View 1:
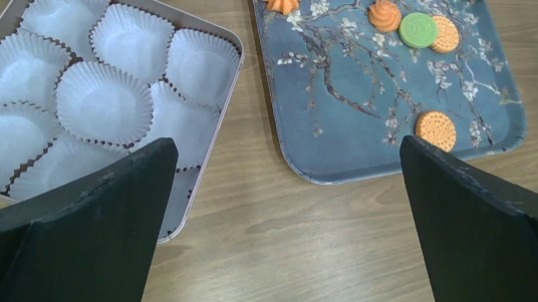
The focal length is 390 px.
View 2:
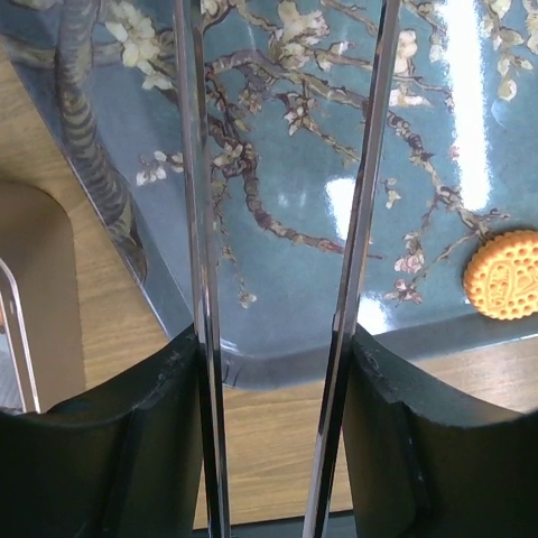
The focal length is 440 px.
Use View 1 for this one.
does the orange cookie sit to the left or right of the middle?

Right

